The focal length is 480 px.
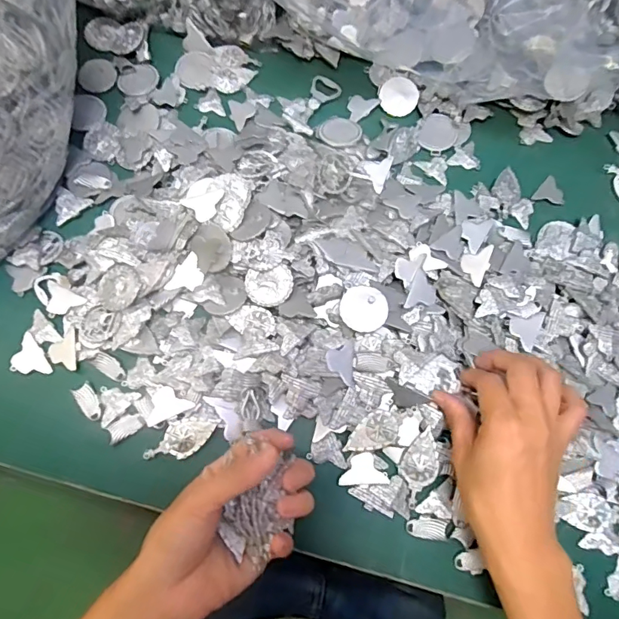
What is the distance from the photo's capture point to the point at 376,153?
1.428 feet

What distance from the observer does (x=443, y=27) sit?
463 millimetres

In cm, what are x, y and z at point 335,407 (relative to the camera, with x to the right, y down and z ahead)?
(2.0, 7.5, 36.3)

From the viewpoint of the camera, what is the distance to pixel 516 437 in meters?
0.292

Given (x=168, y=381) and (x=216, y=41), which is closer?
(x=168, y=381)

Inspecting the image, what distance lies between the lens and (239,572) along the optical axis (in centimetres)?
29.6

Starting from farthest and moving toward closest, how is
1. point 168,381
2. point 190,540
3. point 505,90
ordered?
point 505,90, point 168,381, point 190,540

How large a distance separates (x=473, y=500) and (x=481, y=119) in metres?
0.347

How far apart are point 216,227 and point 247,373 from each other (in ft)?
0.387

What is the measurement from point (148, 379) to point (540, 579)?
29.9cm

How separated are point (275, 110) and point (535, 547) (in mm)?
410

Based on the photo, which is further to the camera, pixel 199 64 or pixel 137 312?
pixel 199 64

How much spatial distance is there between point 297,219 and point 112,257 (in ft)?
0.513

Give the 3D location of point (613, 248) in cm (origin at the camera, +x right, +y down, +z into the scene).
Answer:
(26.3, -5.3, 41.2)

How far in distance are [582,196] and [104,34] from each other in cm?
48.5

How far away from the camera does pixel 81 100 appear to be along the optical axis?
1.473ft

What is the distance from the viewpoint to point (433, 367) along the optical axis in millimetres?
359

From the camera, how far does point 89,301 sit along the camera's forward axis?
38.9cm

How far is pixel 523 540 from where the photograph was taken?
11.30 inches

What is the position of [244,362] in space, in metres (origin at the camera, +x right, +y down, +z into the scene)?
(-0.051, 0.042, 0.370)

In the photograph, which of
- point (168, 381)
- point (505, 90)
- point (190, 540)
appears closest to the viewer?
point (190, 540)

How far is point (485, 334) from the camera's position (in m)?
0.382

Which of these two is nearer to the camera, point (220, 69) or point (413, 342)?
point (413, 342)
